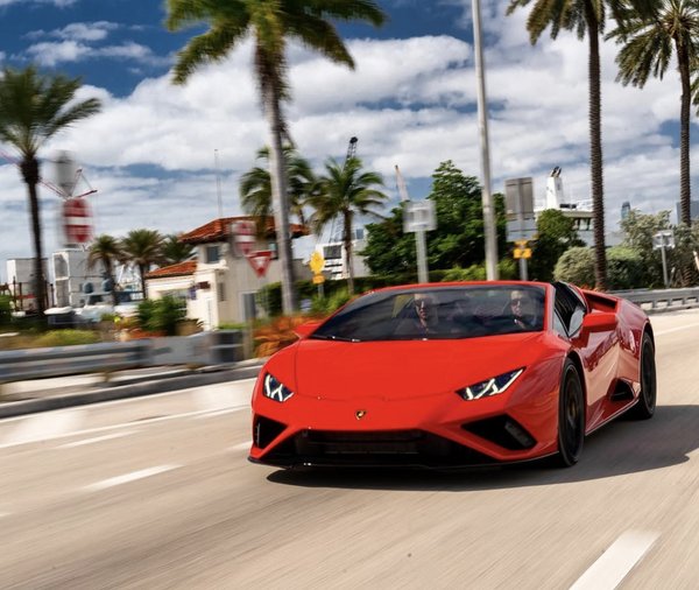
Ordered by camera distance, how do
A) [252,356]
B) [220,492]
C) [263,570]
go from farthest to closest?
[252,356] → [220,492] → [263,570]

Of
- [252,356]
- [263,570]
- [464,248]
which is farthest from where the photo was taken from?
[464,248]

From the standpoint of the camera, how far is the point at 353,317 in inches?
255

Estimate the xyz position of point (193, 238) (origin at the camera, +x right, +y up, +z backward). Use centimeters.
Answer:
(-1054, 383, -6600)

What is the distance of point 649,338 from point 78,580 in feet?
17.8

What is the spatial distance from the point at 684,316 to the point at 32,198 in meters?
20.6

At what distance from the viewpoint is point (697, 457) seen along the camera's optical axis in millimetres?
5984

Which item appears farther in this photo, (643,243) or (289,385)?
(643,243)

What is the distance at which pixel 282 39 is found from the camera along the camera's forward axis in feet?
80.6

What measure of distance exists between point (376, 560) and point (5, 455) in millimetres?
4755

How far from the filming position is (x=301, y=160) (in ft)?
186

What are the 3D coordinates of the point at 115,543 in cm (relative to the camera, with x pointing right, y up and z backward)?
(-108, -115, -449)

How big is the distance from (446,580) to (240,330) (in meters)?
12.7

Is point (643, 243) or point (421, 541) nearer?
point (421, 541)

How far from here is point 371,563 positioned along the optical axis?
3.89 meters

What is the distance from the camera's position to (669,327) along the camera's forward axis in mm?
22031

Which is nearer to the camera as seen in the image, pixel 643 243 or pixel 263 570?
pixel 263 570

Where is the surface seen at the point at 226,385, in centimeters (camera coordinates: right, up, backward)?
(-171, -125, -1352)

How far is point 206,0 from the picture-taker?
24469 mm

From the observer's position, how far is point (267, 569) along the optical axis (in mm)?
3877

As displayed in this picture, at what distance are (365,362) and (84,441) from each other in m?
3.75

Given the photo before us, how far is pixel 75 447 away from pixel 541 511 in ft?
15.0

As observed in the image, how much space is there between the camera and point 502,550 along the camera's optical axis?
13.2 feet
